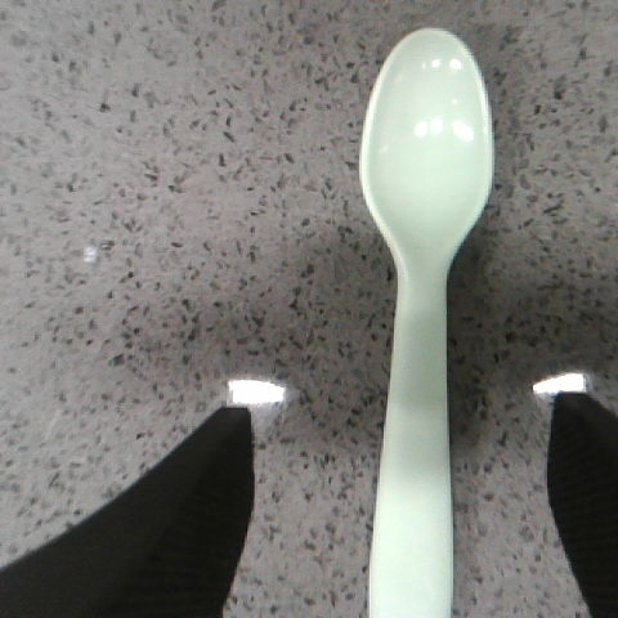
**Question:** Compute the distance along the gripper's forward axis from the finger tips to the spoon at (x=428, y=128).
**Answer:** approx. 6.3 cm

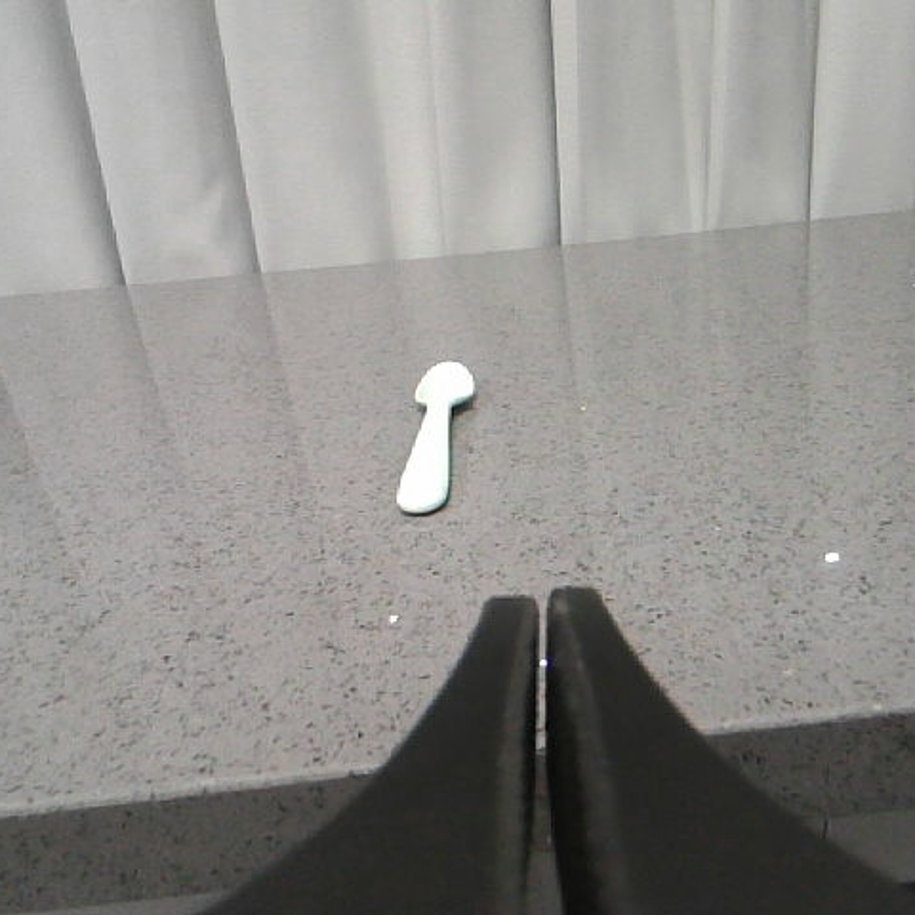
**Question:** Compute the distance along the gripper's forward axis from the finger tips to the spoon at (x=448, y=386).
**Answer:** approx. 38.7 cm

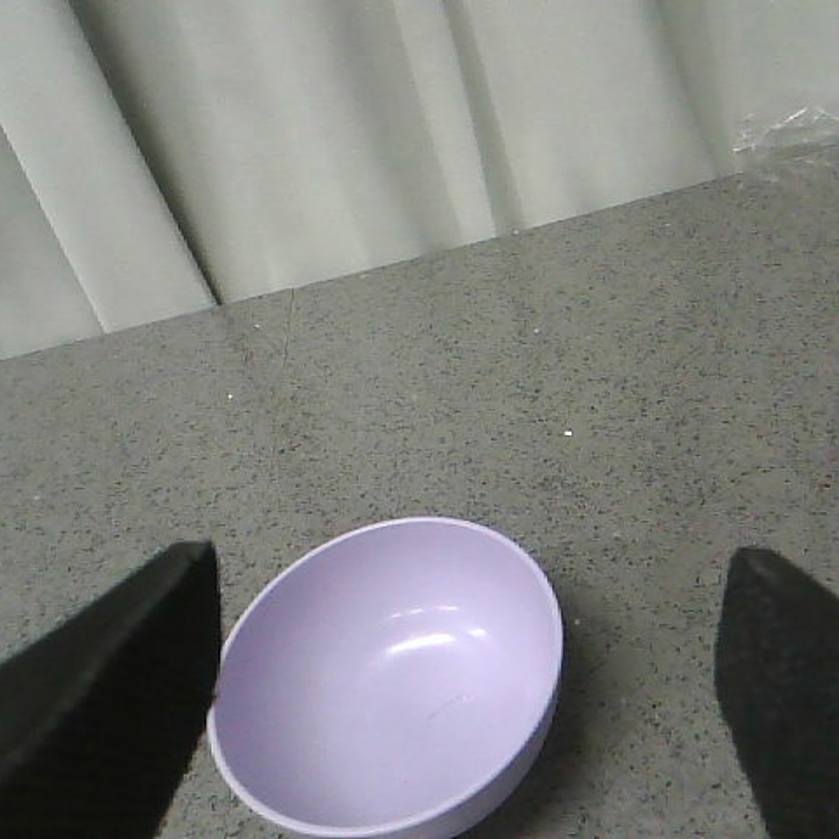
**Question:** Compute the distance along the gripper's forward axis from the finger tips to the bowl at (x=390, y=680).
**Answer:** approx. 19.5 cm

